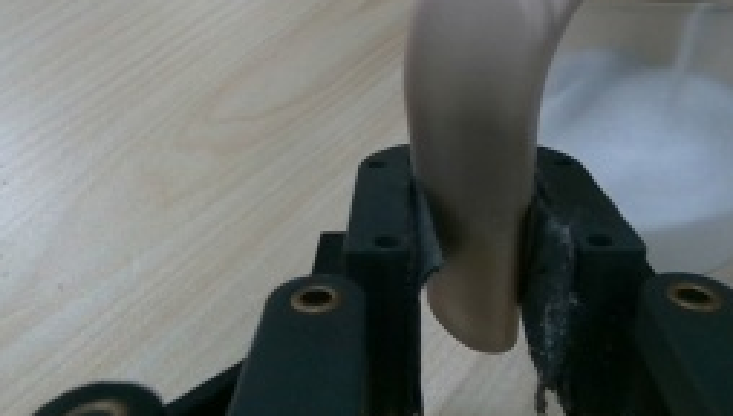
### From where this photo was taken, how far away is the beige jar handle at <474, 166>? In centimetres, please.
~6.7 cm.

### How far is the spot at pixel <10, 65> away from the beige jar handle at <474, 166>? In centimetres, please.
~22.6 cm.

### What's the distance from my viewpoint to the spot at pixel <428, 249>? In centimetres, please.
~8.0 cm.

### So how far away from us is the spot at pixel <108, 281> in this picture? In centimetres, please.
~16.4 cm.

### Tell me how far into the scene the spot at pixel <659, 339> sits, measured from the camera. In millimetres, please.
~64 mm.

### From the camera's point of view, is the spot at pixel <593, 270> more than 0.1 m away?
No.

